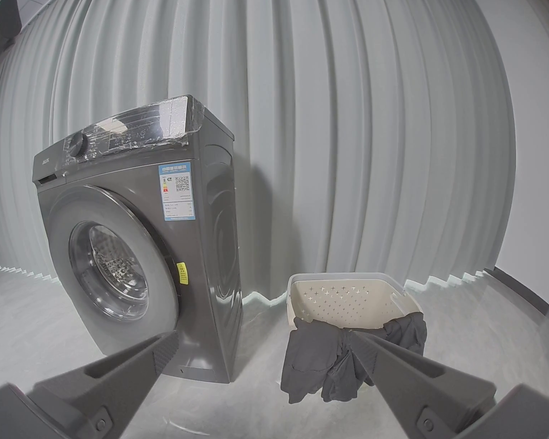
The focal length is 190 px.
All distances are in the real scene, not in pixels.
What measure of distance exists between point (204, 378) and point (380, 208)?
1097mm

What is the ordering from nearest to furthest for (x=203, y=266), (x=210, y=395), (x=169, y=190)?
(x=169, y=190), (x=203, y=266), (x=210, y=395)

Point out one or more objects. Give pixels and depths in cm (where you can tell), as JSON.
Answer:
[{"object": "basket", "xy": [347, 298], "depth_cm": 63.7}, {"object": "dark baseboard", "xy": [533, 294]}]

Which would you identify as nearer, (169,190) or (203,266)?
(169,190)

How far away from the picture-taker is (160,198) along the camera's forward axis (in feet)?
1.08

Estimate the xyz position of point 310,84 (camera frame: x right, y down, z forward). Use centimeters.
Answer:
(17.4, -63.5, 77.9)

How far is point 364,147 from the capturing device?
81.1cm

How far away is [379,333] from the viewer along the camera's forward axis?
15.15 inches

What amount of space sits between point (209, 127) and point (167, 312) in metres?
0.43

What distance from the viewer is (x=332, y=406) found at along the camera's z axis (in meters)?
0.42

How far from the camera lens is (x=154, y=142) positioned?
29.3 centimetres

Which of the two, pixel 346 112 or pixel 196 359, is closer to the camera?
pixel 196 359

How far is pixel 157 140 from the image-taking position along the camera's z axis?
29.3cm

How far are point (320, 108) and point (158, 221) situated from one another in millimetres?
807

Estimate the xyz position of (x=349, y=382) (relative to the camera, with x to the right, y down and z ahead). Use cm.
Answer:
(19.7, 39.6, 34.2)

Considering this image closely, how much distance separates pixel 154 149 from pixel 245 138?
599 mm

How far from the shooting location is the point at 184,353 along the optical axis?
1.437 ft

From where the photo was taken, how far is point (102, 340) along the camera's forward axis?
0.45 m
